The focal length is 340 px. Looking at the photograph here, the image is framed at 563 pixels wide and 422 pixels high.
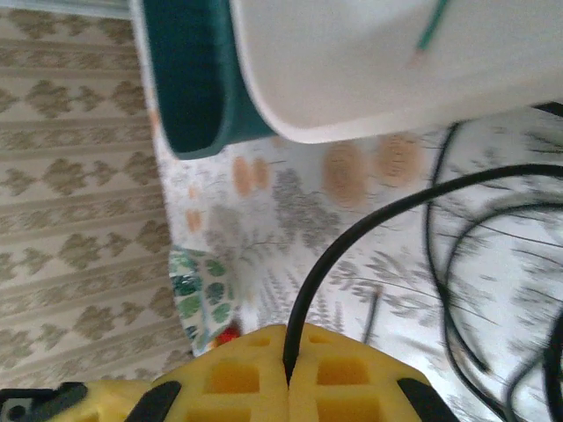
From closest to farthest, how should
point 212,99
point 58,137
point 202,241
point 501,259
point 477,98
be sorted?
point 477,98, point 501,259, point 212,99, point 202,241, point 58,137

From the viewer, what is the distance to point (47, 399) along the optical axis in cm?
14.8

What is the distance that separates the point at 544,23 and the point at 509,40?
1.0 cm

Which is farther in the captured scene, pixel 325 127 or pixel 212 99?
pixel 212 99

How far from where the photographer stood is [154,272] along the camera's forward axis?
0.709m

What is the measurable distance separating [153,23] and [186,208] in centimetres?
28.6

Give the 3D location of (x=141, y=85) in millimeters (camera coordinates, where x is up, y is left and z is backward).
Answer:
(254, 290, -693)

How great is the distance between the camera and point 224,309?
0.360 meters

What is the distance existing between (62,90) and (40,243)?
0.925 feet

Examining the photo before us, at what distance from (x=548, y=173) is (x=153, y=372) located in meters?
0.776

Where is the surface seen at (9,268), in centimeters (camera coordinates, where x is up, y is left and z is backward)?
(-10.0, 47.6, -58.7)

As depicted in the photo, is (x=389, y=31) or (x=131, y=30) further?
(x=131, y=30)

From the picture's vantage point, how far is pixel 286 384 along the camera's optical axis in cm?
6.3

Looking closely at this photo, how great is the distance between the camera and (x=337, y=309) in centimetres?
23.8

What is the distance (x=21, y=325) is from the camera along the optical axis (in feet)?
1.958

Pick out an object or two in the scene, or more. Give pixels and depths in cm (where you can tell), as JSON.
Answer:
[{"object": "teal bin", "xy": [188, 80], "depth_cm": 30.1}, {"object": "black cable", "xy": [370, 224]}]

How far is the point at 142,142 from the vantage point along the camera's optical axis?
696 millimetres

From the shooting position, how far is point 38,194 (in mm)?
608
